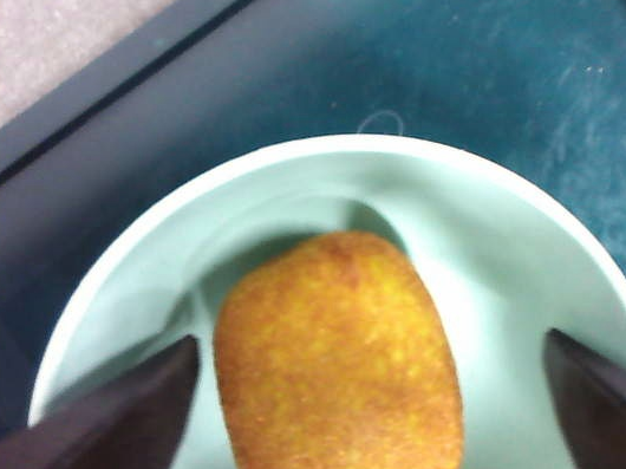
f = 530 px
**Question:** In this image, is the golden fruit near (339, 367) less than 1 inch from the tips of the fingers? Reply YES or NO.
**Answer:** YES.

